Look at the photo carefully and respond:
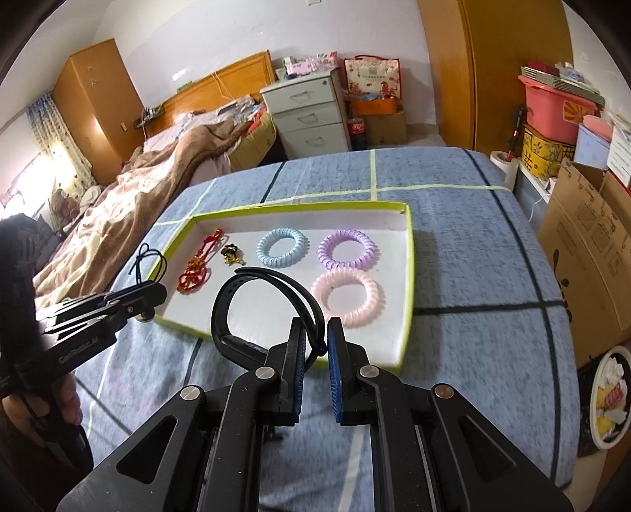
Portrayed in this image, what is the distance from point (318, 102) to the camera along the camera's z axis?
1.073m

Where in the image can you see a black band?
(237,292)

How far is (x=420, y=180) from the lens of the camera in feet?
0.901

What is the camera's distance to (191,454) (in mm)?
42

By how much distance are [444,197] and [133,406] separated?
416 mm

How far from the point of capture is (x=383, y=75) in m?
1.097

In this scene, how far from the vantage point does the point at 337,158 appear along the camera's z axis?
0.359m

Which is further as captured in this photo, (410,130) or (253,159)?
(410,130)

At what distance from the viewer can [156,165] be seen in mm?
1189

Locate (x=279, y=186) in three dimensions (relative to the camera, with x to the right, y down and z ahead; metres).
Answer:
(-0.051, -0.118, 0.351)

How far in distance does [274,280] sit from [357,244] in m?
0.124

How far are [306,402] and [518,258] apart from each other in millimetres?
224

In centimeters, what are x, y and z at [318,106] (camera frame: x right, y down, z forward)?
(2.5, -84.5, 109.5)

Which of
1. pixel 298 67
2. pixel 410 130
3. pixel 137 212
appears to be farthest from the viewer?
pixel 410 130

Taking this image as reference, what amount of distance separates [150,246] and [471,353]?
0.465m

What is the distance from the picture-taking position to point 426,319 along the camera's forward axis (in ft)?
0.547

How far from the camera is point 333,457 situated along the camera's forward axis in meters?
0.121
